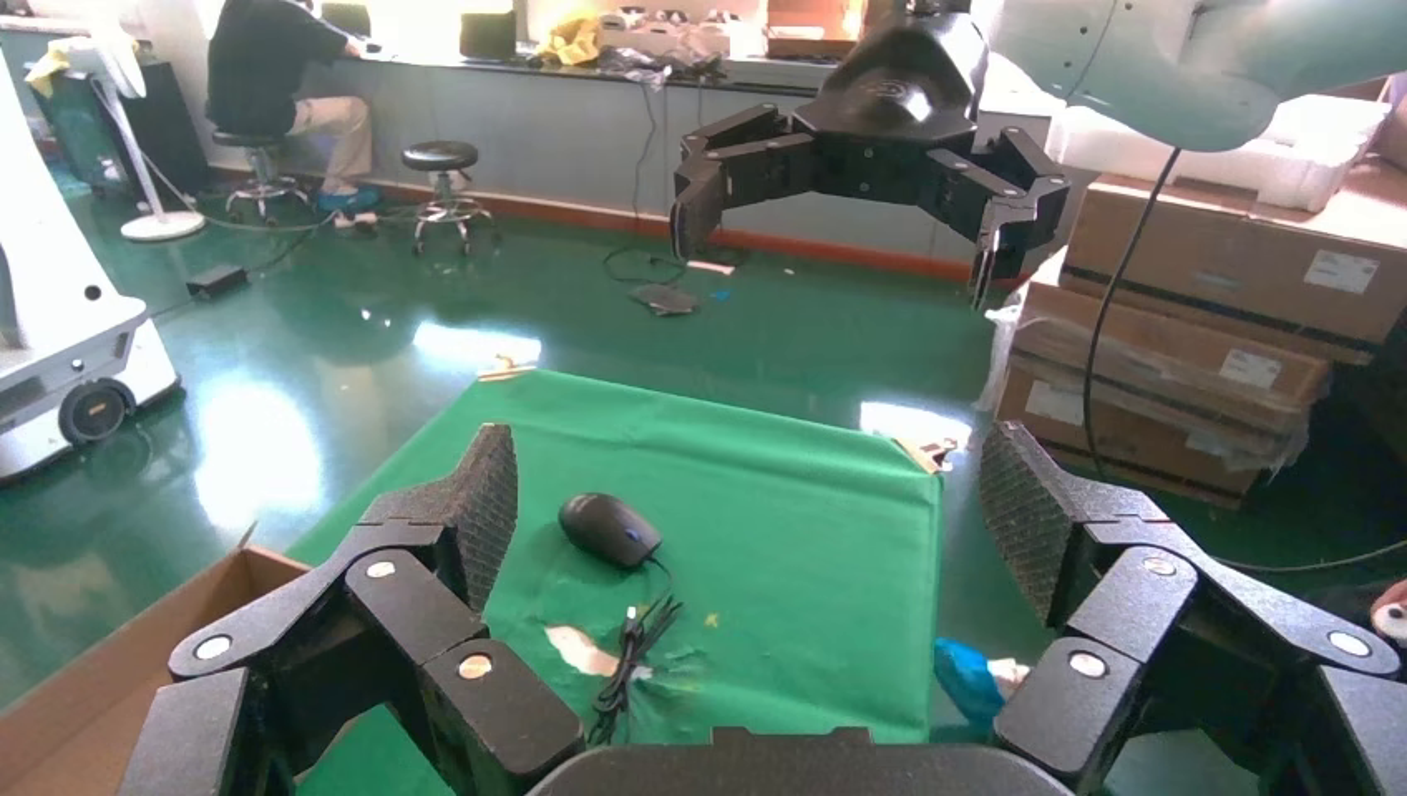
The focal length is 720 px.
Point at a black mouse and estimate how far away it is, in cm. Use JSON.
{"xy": [608, 529], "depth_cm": 65.7}
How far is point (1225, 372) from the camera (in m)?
1.610
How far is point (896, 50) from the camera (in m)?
0.328
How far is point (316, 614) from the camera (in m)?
0.100
